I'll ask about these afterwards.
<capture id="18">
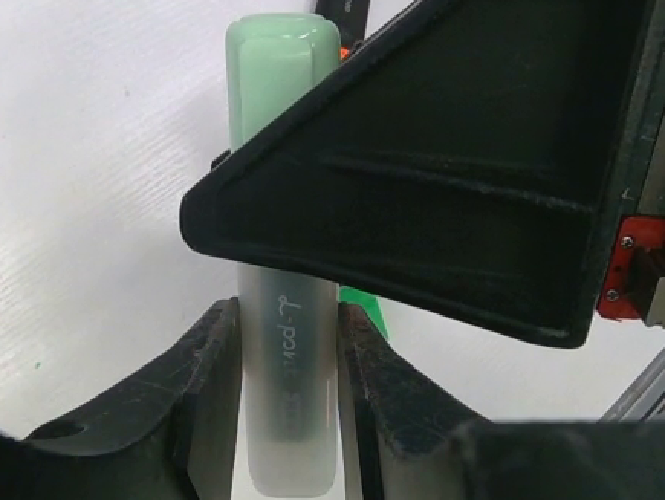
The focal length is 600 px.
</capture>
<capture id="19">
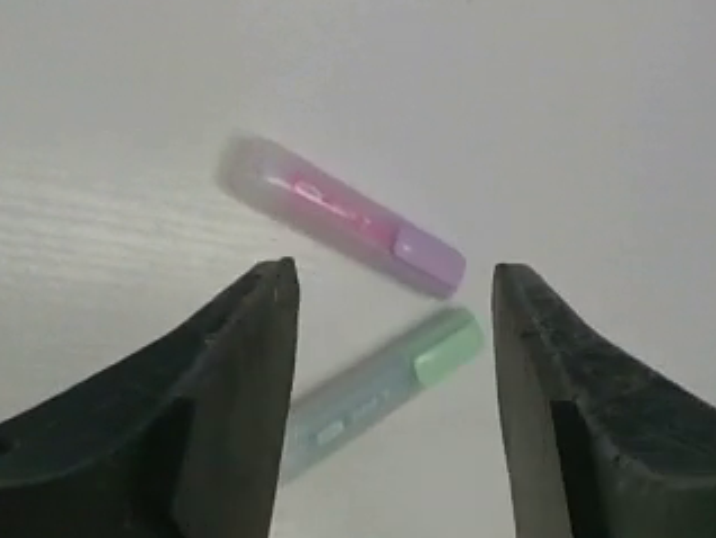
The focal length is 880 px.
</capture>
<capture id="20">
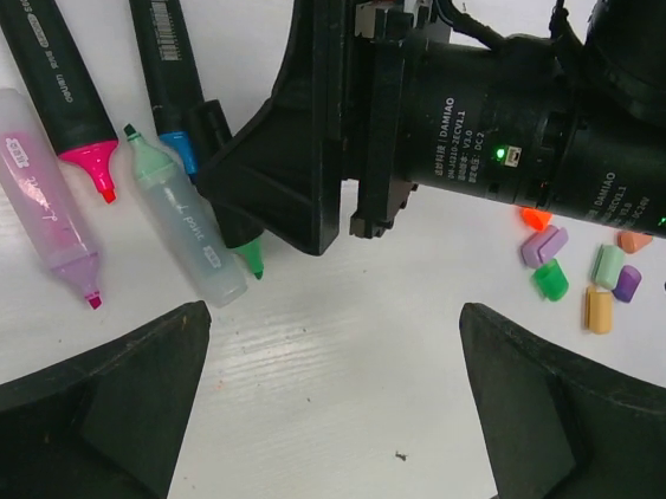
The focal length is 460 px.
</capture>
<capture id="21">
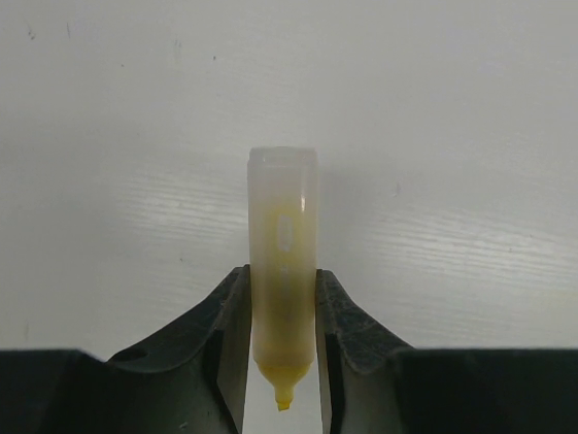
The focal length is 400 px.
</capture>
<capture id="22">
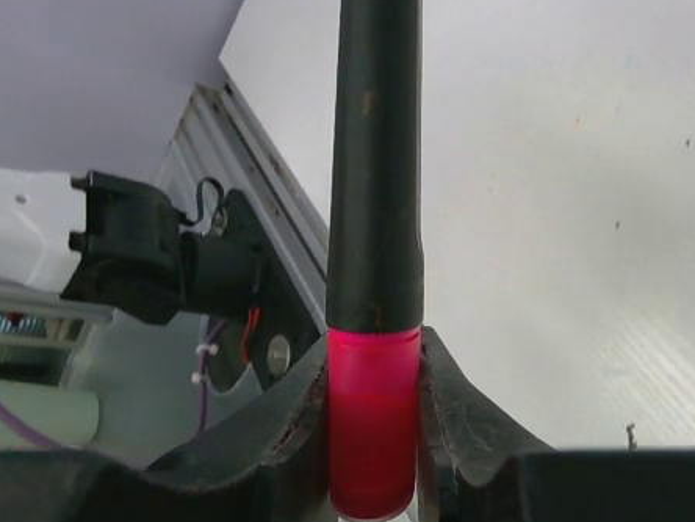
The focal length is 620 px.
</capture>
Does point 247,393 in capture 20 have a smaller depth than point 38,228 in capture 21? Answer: no
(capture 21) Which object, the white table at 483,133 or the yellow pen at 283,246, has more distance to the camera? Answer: the white table
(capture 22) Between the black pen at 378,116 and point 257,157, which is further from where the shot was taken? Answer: point 257,157
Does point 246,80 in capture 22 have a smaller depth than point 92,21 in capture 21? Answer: no
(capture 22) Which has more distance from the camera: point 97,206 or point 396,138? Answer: point 97,206
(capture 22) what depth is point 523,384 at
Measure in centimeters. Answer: 29.3 cm
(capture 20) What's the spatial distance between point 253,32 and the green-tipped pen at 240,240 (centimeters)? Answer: 12.0 cm
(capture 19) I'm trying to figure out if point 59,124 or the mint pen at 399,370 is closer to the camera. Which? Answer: point 59,124
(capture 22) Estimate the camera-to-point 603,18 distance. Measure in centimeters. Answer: 29.1 cm
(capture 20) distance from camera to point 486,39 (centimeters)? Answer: 16.7 cm
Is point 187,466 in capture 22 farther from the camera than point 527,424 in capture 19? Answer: no
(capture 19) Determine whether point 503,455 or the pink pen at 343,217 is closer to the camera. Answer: the pink pen at 343,217
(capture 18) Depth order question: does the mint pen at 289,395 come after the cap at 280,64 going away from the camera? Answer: yes
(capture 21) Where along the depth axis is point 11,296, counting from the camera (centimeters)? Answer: 21.7 cm
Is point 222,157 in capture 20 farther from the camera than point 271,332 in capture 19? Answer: yes
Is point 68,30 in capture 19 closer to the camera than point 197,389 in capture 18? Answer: no
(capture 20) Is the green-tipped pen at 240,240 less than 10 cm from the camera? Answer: no
